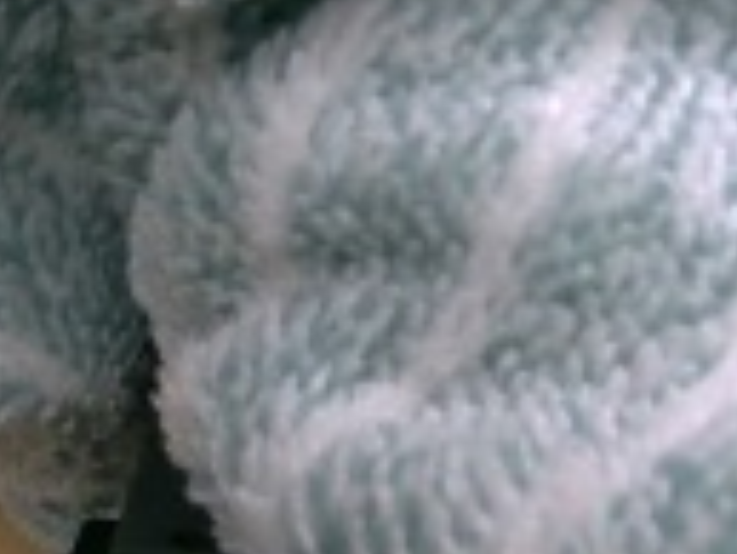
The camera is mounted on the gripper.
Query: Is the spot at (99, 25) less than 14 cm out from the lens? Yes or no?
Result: yes
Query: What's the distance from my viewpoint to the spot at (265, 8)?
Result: Approximately 7.8 cm.
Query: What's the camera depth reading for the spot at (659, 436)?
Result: The camera is 5.8 cm from the spot at (659, 436).
